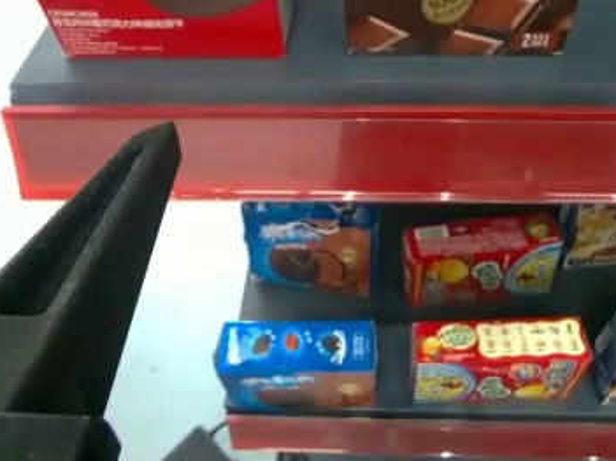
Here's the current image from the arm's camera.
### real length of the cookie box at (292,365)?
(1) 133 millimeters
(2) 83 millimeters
1

